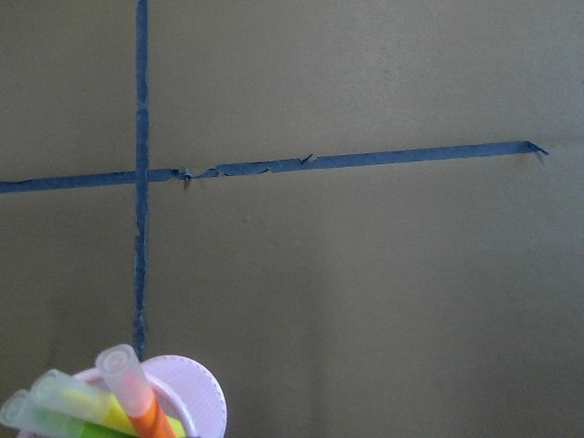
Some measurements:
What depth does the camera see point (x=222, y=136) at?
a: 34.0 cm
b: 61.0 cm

a

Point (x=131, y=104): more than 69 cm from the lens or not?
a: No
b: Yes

a

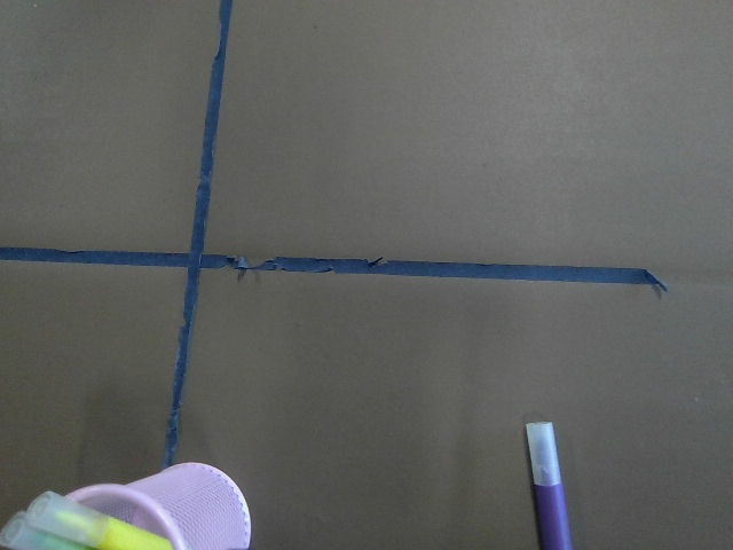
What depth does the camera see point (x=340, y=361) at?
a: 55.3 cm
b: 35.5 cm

b

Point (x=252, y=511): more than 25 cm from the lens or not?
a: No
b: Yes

b

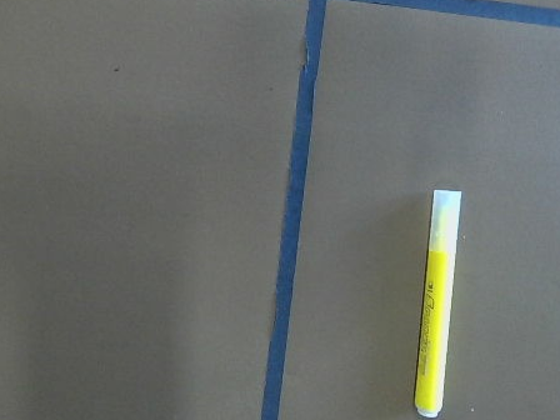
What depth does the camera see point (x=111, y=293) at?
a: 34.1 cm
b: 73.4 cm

a

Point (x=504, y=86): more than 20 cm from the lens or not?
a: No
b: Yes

b

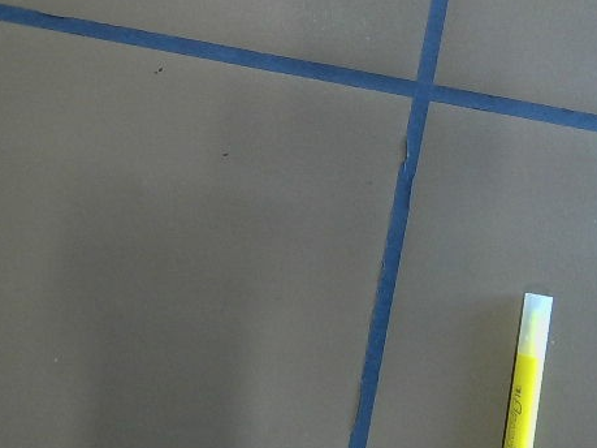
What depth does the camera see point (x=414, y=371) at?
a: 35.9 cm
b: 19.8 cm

a

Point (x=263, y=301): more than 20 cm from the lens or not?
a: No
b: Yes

b

